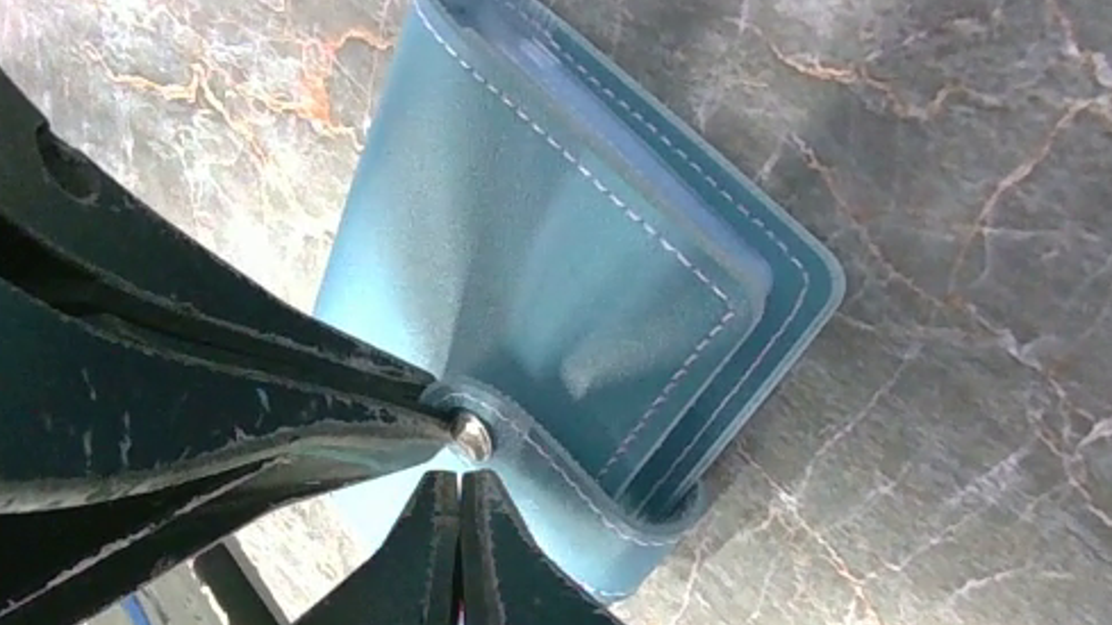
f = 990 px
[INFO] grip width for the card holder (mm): 72
